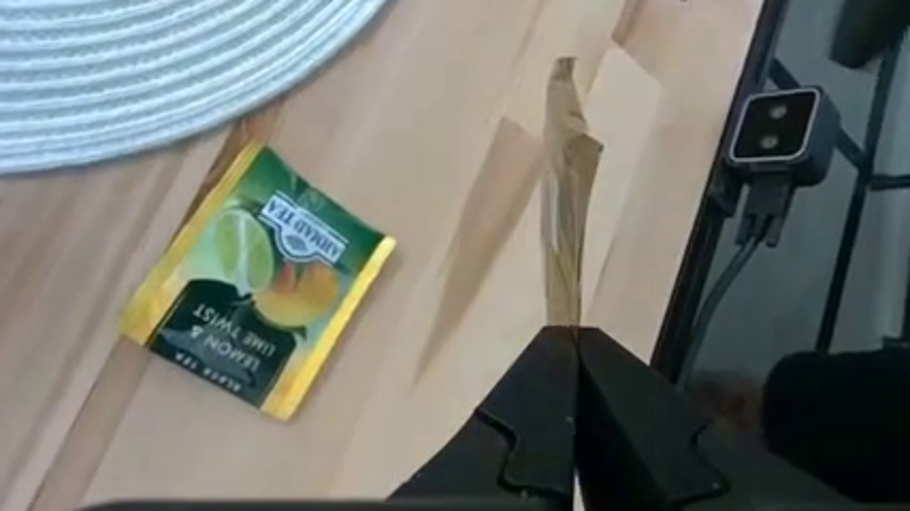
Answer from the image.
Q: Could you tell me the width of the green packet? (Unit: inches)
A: 2.5 in
